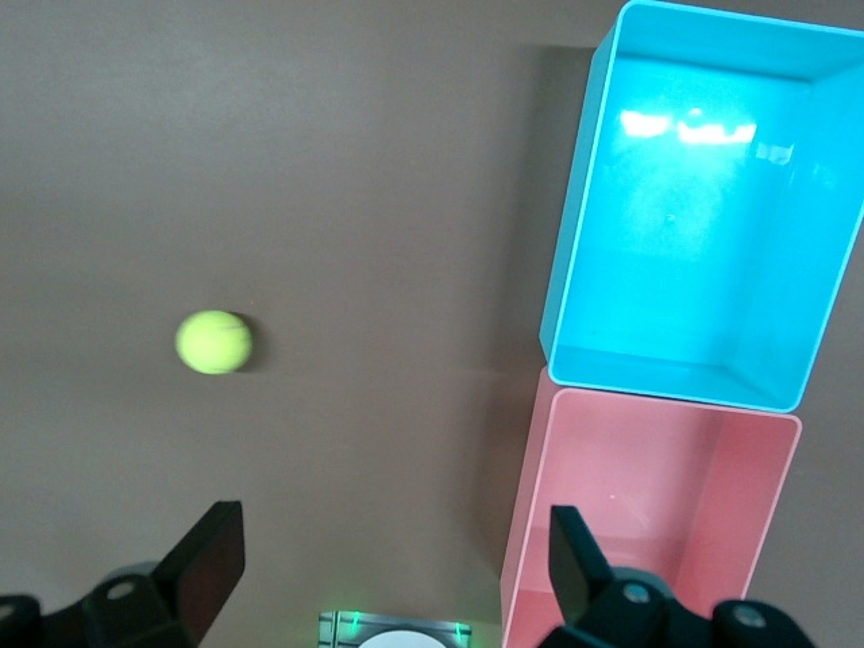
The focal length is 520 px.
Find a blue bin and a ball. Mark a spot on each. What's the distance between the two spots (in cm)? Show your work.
Blue bin: pixel (712, 219), depth ≈ 54.2 cm
Ball: pixel (213, 340), depth ≈ 52.9 cm
Gap in the image plane ≈ 52.9 cm
Depth gap = 54.2 − 52.9 = 1.3 cm
Straight-line distance = √(gap in the image plane² + depth gap²) = √(52.9² + 1.3²) = 52.9 cm
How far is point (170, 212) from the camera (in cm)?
54.3
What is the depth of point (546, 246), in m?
0.549
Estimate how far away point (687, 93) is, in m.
0.512
